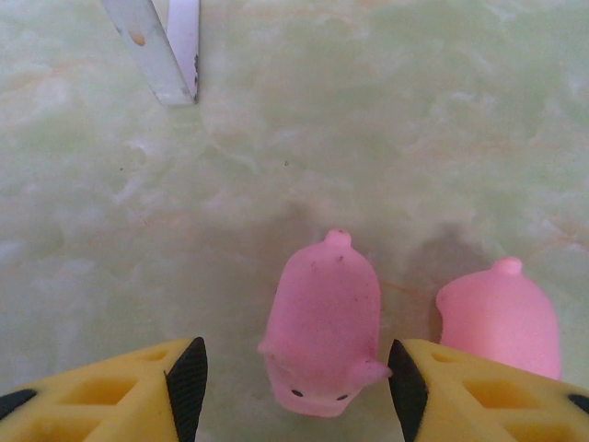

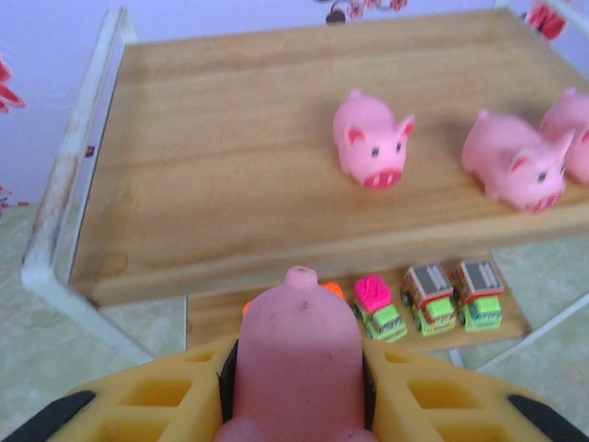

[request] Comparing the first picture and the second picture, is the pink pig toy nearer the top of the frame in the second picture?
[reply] Yes
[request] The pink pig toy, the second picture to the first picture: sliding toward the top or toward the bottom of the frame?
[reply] Toward the bottom
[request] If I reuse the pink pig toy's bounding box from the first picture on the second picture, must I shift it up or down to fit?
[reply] Up
